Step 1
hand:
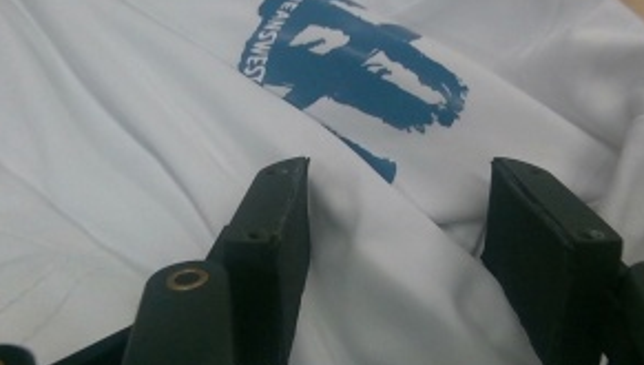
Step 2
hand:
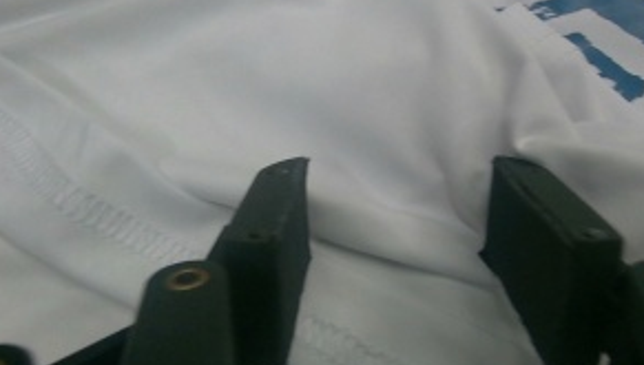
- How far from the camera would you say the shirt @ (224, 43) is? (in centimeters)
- 13.0 cm
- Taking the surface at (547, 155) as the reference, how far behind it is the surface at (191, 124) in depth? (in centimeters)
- 2.5 cm
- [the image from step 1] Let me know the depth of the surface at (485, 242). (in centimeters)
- 9.5 cm
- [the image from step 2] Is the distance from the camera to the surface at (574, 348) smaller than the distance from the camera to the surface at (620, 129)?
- Yep
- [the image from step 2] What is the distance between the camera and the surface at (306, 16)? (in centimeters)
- 13.1 cm
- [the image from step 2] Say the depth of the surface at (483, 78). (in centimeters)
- 10.3 cm
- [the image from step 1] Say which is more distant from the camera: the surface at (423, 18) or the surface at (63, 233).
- The surface at (423, 18)
